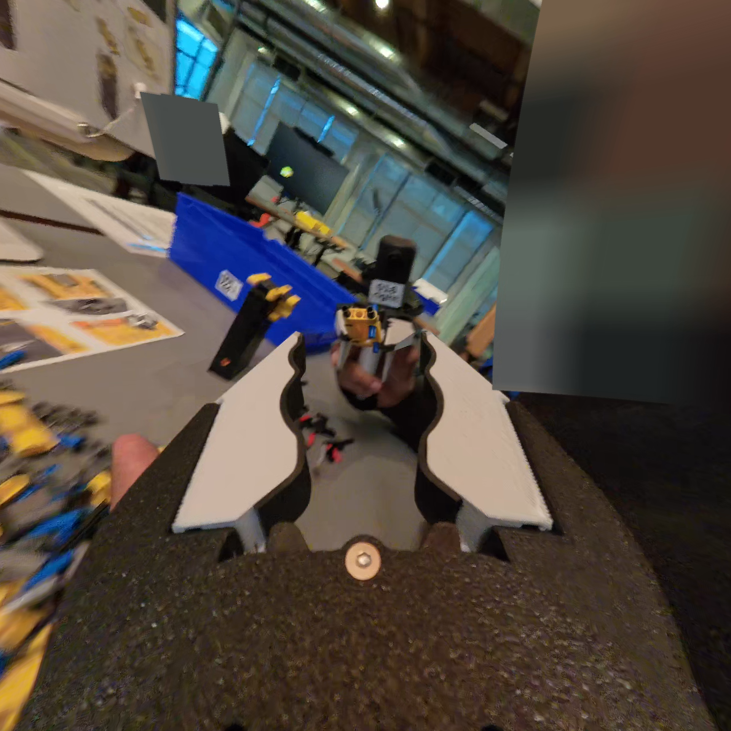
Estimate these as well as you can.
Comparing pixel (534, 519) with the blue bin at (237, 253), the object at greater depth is the blue bin at (237, 253).
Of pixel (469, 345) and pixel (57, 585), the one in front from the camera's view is pixel (57, 585).
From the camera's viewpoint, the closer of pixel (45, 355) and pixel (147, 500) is pixel (147, 500).
